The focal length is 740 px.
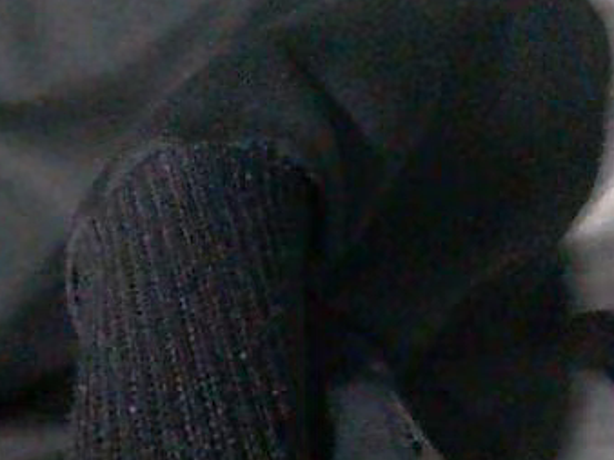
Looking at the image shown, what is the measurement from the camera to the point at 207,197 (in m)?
0.07

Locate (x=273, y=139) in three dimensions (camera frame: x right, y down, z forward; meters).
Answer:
(-0.004, -0.009, 0.079)

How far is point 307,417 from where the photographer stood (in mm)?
63

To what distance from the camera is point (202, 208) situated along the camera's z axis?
0.07 metres

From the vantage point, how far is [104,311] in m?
0.07

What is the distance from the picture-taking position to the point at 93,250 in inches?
2.77

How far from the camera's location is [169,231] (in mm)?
67

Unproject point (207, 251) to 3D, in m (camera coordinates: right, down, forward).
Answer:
(-0.009, 0.002, 0.066)

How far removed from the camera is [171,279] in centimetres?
6.4

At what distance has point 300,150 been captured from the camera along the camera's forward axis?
3.17 inches

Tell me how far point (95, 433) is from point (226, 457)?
1.1cm

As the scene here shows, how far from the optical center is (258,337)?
0.06 m

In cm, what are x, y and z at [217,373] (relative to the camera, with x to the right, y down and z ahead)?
(-0.7, 1.2, 5.9)
